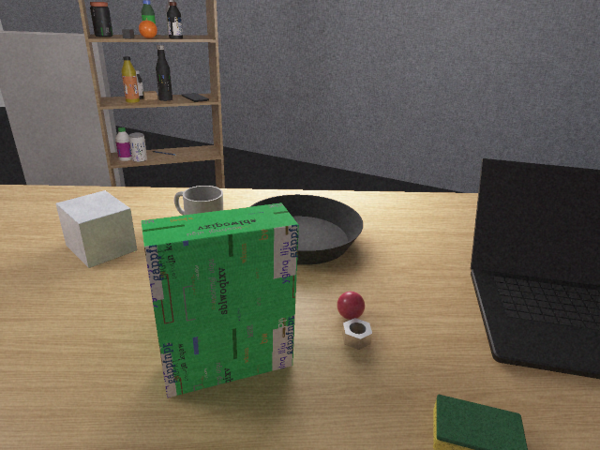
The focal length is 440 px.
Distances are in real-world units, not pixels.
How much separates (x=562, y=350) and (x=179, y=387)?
0.521 metres

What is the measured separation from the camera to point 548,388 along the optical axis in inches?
22.31

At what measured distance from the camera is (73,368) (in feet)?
1.853

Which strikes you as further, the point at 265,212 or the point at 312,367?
the point at 312,367

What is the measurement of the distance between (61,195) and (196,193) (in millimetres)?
361

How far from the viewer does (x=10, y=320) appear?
2.102 ft

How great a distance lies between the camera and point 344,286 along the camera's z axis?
74.7 centimetres

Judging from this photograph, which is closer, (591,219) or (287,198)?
(591,219)

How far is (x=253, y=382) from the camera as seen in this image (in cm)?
55.6

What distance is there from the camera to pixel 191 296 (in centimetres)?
47.5

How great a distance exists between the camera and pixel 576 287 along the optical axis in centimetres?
74.9

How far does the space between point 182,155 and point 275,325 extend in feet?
5.684

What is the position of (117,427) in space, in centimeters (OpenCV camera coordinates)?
(-20.6, 22.9, 49.2)

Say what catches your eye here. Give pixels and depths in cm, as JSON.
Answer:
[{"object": "sponge", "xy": [475, 427], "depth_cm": 48.2}, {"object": "ball", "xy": [351, 305], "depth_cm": 64.7}, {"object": "box", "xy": [97, 228], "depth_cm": 74.8}, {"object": "nut", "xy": [357, 329], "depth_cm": 64.1}]

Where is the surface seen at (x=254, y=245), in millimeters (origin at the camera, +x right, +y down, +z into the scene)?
(-49, 22, 474)

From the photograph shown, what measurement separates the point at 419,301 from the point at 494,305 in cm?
11.6

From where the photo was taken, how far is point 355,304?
64.8cm

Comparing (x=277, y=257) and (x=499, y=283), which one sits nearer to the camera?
(x=277, y=257)
